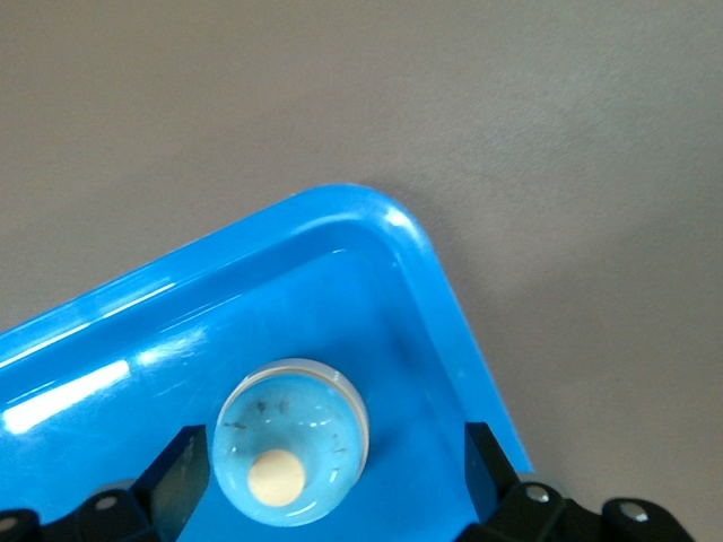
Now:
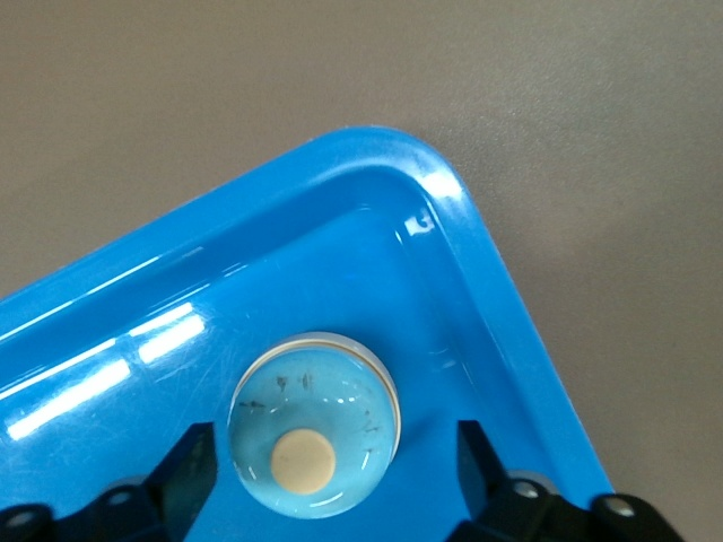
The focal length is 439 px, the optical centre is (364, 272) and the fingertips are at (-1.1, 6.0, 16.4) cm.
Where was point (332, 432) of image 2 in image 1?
[303, 453]
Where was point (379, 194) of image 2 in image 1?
[354, 240]
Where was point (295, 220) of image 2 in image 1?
[280, 261]
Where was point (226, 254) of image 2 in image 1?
[219, 288]
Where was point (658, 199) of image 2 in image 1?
[607, 248]
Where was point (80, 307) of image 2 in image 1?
[94, 330]
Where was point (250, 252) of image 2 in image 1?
[240, 286]
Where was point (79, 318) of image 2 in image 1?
[91, 340]
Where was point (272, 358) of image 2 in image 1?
[255, 383]
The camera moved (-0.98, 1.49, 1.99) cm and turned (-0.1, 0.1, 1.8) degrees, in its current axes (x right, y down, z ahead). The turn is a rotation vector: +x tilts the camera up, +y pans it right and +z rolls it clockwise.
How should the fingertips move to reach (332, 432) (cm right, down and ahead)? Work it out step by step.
In image 1: (303, 453)
Lens distortion: small
Corrected for the turn = (303, 453) rotated by (0.1, -0.1, -1.8) degrees = (308, 454)
Shift in x = 308 - 332 = -24 px
Pixels from centre = 308 - 364 = -56 px
Depth = (focal length * move right - pixels from centre * move ahead) / shift = (439 * (-0.98) - (-56) * 1.99) / (-24) = (-430.22 - (-111.44)) / (-24) = -318.78 / (-24) = 13.3 cm
Right of the camera = (x - centre x) * depth / focal length = (332 - 364) * 13.3 / 439 = -1.0 cm
Down from the camera = (y - centre y) * depth / focal length = (432 - 272) * 13.3 / 439 = 4.8 cm
From the fingertips = (right, down, depth) - fingertips = (-1.0, 4.8, 13.3) - (-1.1, 6.0, 16.4) = (0.1, -1.2, -3.1) cm
Would the fingertips close on that exact spot? maybe
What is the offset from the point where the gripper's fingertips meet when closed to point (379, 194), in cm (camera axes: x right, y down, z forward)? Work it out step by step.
In image 1: (354, 240)
Lens distortion: small
Corrected for the turn = (354, 240) rotated by (0.1, -0.1, -1.8) degrees = (352, 240)
Shift in y = 240 - 194 = 46 px
Pixels from centre = 240 - 272 = -32 px
Depth = (focal length * move down - pixels from centre * move ahead) / shift = (439 * 1.49 - (-32) * 1.99) / 46 = (654.11 - (-63.68)) / 46 = 717.79 / 46 = 15.6 cm
Right of the camera = (x - centre x) * depth / focal length = (379 - 364) * 15.6 / 439 = 0.5 cm
Down from the camera = (y - centre y) * depth / focal length = (194 - 272) * 15.6 / 439 = -2.8 cm
From the fingertips = (right, down, depth) - fingertips = (0.5, -2.8, 15.6) - (-1.1, 6.0, 16.4) = (1.6, -8.8, -0.8) cm
Would the fingertips close on that exact spot? no
